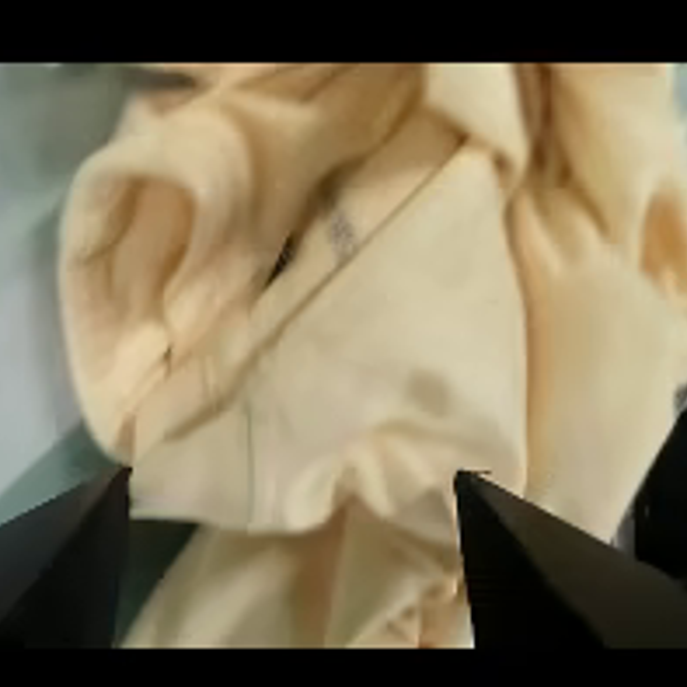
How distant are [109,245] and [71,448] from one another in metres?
0.05

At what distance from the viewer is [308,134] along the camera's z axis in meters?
0.18

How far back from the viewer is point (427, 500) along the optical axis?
0.581 ft

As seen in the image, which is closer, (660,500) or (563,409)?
(563,409)

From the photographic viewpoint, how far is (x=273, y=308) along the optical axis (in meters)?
0.18

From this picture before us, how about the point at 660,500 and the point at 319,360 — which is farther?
the point at 660,500

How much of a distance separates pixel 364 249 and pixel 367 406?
0.03 meters

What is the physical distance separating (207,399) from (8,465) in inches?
1.93

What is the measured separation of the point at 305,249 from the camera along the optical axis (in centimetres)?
18.0

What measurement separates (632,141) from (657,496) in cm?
38.9

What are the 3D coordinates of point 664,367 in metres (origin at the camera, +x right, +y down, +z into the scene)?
(0.072, 0.006, 0.190)

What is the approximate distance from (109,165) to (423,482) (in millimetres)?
90

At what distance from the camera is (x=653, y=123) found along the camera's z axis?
20.4cm

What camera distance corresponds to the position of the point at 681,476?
53.3 centimetres

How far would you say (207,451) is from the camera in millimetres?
167

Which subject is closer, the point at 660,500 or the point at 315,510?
the point at 315,510

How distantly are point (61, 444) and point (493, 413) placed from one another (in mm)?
99

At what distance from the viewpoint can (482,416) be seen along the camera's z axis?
181mm

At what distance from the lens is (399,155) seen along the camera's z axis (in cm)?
18.6

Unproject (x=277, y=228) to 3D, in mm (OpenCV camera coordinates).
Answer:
(-15, -25, 184)

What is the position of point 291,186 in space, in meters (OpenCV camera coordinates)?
(-0.011, -0.034, 0.182)
